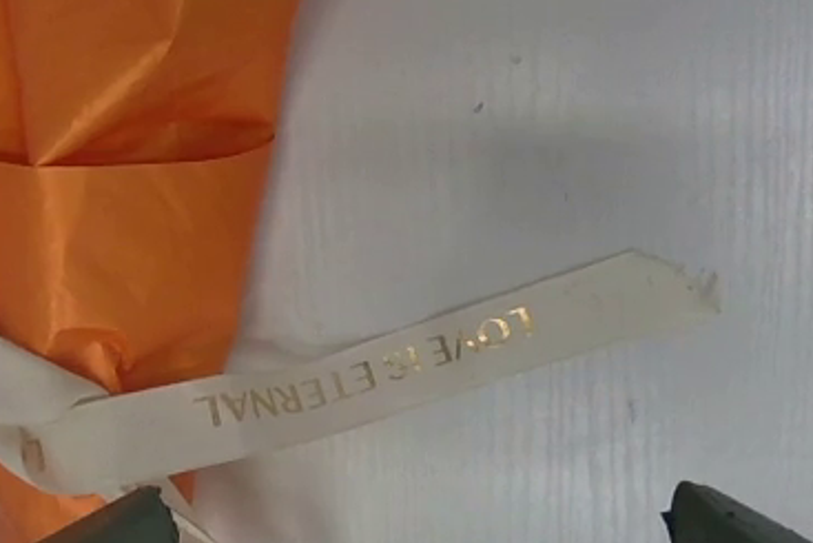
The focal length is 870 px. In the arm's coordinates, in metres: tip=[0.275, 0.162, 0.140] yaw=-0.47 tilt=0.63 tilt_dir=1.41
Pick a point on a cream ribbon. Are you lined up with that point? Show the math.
Cream ribbon: at (384, 362)
Spot straight below the gripper: (518, 342)
Offset right in the image ≈ -0.044 m
Offset up in the image ≈ -0.008 m
Image right, in the arm's axes = (cos(yaw), sin(yaw)) = (cos(-0.47), sin(-0.47)) = (0.892, -0.453)
Image up, in the arm's axes = (-sin(yaw), cos(yaw)) = (0.453, 0.892)
Move = offset right * image right + offset up * image up = -0.044 * (0.892, -0.453) + (-0.008) * (0.453, 0.892) = (-0.043, 0.013) m
New position = tip + move = (0.275, 0.162) + (-0.043, 0.013) = (0.232, 0.175) m
Distance to move = sqrt((-0.043)^2 + 0.013^2) = 0.045 m
Lined up (within 0.02 m)? 0.045 >= 0.02, so no
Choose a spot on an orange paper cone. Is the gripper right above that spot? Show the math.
Orange paper cone: at (96, 12)
Spot straight below the gripper: (518, 342)
Offset right in the image ≈ -0.097 m
Offset up in the image ≈ 0.092 m
Image right, in the arm's axes = (cos(yaw), sin(yaw)) = (cos(-0.47), sin(-0.47)) = (0.892, -0.453)
Image up, in the arm's axes = (-sin(yaw), cos(yaw)) = (0.453, 0.892)
Move = offset right * image right + offset up * image up = -0.097 * (0.892, -0.453) + 0.092 * (0.453, 0.892) = (-0.045, 0.126) m
New position = tip + move = (0.275, 0.162) + (-0.045, 0.126) = (0.230, 0.288) m
Distance to move = sqrt((-0.045)^2 + 0.126^2) = 0.134 m
Lined up (within 0.02 m)? 0.134 >= 0.02, so no
